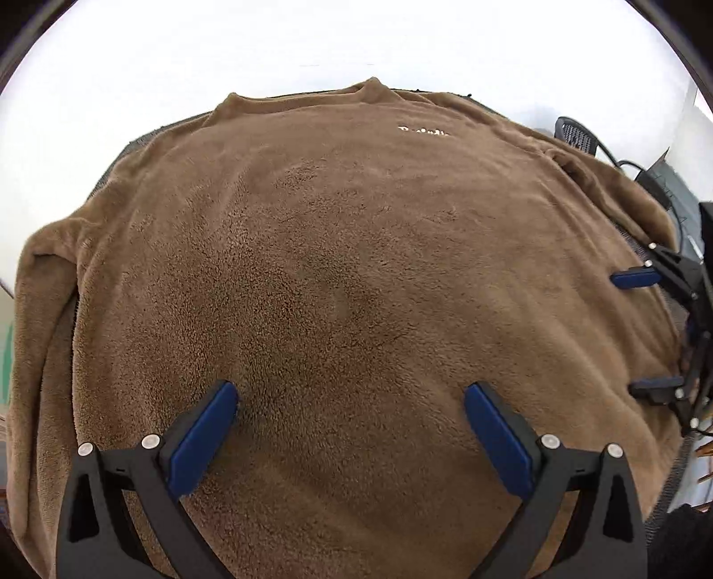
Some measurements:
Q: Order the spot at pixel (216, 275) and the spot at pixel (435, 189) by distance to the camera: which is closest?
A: The spot at pixel (216, 275)
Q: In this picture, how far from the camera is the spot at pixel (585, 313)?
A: 13.7cm
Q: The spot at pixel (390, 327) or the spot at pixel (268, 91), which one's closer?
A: The spot at pixel (390, 327)
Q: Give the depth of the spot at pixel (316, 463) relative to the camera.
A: 9.2cm
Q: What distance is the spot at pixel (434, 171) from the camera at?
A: 20.9cm
